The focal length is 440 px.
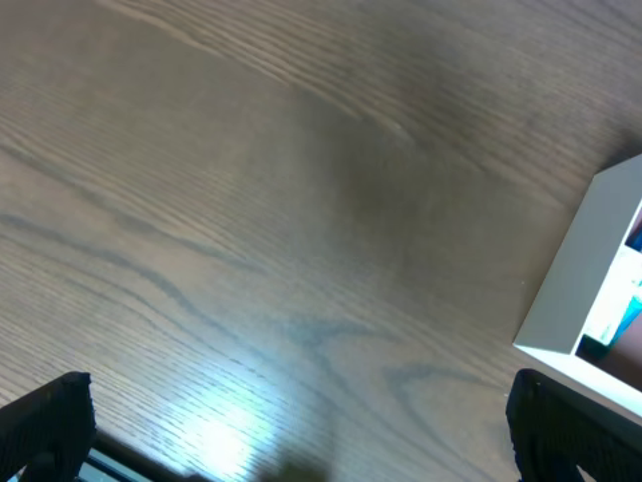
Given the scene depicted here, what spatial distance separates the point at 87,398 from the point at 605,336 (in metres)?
0.421

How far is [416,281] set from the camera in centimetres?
42.0

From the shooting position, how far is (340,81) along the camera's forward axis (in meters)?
0.448

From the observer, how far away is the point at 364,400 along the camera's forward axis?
1.319 feet

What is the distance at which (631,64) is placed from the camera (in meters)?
0.463

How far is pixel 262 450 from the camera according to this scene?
39.2 cm

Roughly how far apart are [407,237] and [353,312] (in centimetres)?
8.9

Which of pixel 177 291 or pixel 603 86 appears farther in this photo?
pixel 603 86

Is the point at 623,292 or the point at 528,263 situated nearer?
the point at 623,292

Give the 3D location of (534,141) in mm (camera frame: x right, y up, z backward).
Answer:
(212, 99, -446)

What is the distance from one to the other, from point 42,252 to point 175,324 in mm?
153

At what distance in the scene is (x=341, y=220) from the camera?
1.398ft

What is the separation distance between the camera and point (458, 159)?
44.0 cm

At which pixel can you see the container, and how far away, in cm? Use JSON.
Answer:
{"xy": [563, 288], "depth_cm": 38.3}

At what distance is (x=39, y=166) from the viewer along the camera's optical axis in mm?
422

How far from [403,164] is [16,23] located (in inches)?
17.33

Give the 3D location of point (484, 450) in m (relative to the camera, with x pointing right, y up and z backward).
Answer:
(0.147, -0.189, -0.400)
